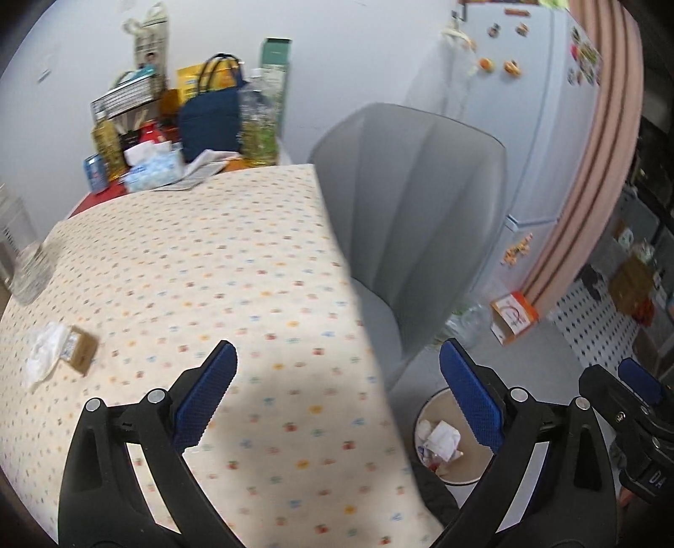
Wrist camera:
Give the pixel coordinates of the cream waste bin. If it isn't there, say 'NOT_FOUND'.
(424, 410)
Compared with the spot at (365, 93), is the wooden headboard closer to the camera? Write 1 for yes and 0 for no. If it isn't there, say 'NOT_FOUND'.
NOT_FOUND
